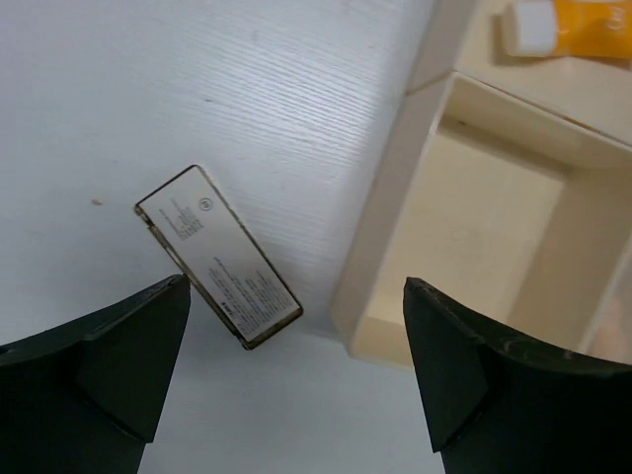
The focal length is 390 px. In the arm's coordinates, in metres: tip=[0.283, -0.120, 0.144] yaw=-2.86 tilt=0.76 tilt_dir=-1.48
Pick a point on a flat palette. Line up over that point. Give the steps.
Flat palette: at (217, 260)
Where the gripper would land: (269, 239)
Error right in the image ≈ -0.037 m
Error up in the image ≈ -0.012 m
Image right, in the arm's axes = (cos(yaw), sin(yaw)) = (cos(-2.86), sin(-2.86)) = (-0.961, -0.278)
Image up, in the arm's axes = (-sin(yaw), cos(yaw)) = (0.278, -0.961)
Move = error right × image right + error up × image up = -0.037 × (-0.961, -0.278) + (-0.012) × (0.278, -0.961) = (0.032, 0.022) m
New position = tip + move = (0.283, -0.120) + (0.032, 0.022) = (0.315, -0.098) m
Length of the move = √(0.032² + 0.022²) = 0.039 m
Already lined up (within 0.02 m)? 0.039 ≥ 0.02, so no
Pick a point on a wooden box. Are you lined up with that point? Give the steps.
Wooden box: at (380, 248)
Where the gripper would land: (269, 239)
Error right in the image ≈ 0.060 m
Error up in the image ≈ 0.001 m
Image right, in the arm's axes = (cos(yaw), sin(yaw)) = (cos(-2.86), sin(-2.86)) = (-0.961, -0.278)
Image up, in the arm's axes = (-sin(yaw), cos(yaw)) = (0.278, -0.961)
Move = error right × image right + error up × image up = 0.060 × (-0.961, -0.278) + 0.001 × (0.278, -0.961) = (-0.057, -0.018) m
New position = tip + move = (0.283, -0.120) + (-0.057, -0.018) = (0.226, -0.138) m
Length of the move = √((-0.057)² + (-0.018)²) = 0.060 m
Lined up (within 0.02 m)? 0.060 ≥ 0.02, so no
